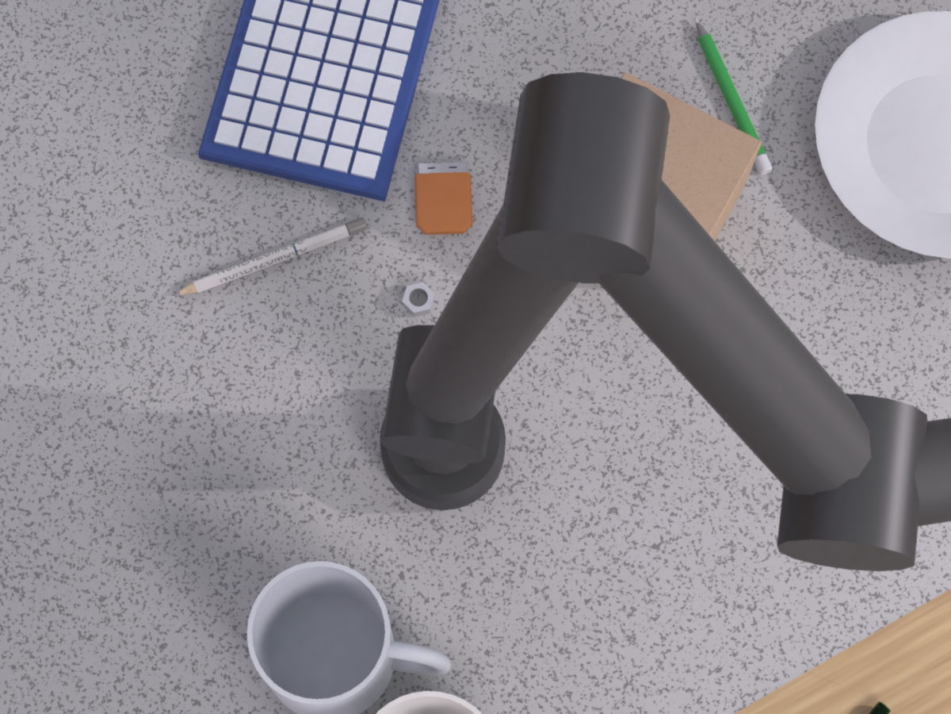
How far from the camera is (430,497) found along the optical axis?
1258 mm

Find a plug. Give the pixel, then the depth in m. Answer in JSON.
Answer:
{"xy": [443, 198], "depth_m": 1.339}

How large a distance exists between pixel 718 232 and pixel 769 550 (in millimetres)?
213

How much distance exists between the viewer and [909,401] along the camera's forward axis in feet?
4.30

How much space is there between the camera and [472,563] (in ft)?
4.20

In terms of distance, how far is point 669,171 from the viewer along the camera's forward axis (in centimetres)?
126.1

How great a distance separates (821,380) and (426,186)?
1.762 ft

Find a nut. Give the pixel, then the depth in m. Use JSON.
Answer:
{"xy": [417, 289], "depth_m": 1.322}

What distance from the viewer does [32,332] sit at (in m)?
1.32

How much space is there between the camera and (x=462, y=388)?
1048mm

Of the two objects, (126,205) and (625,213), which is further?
(126,205)

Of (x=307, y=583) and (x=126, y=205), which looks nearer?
(x=307, y=583)

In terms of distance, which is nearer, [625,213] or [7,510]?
[625,213]

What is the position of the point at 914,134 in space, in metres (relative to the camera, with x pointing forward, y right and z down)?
(1.359, 0.300, -0.152)

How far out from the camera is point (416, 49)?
4.468ft

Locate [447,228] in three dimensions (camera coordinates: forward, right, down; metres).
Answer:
(1.334, -0.019, -0.086)

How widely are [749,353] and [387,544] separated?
0.50 metres

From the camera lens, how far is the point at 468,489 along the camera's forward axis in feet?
4.13

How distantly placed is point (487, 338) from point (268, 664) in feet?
1.27
